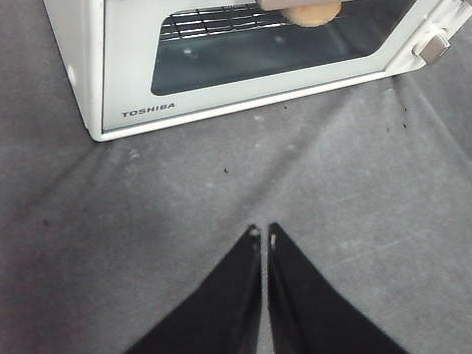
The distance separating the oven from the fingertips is 15.1 centimetres.
